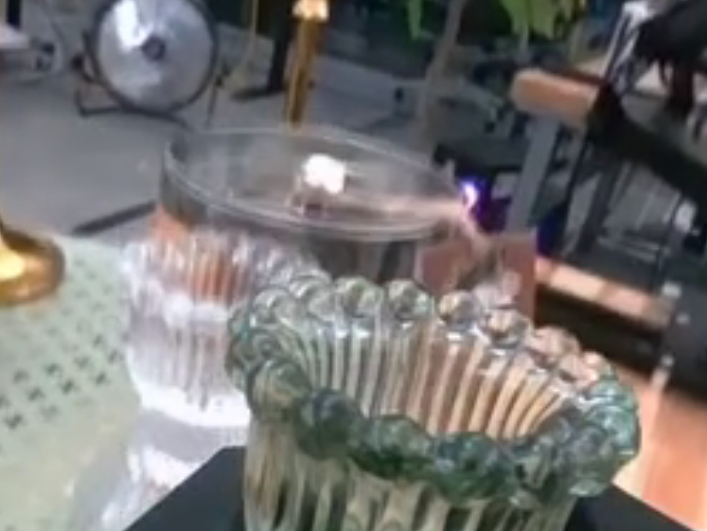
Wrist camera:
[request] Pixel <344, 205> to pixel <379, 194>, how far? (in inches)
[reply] About 0.6 inches
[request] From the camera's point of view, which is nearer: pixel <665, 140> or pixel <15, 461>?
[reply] Pixel <15, 461>
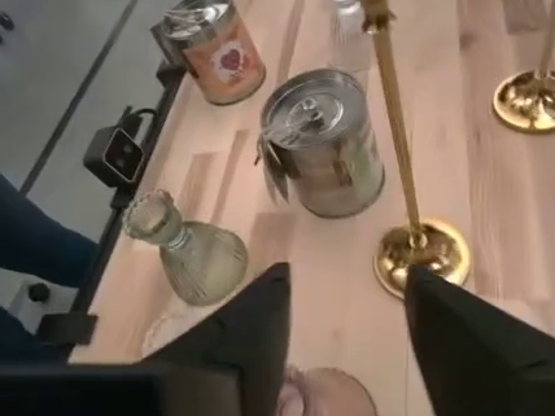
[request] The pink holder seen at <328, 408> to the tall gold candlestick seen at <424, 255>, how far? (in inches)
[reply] About 4.7 inches
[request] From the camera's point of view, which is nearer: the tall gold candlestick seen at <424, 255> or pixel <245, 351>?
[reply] Pixel <245, 351>
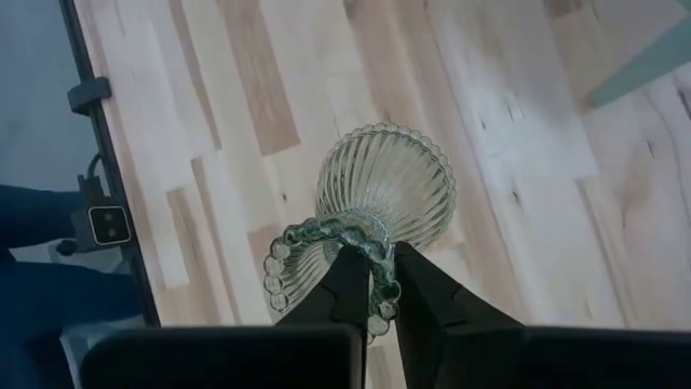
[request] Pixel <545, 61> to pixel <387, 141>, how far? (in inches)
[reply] About 10.6 inches
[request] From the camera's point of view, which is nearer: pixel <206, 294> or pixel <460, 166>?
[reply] Pixel <460, 166>
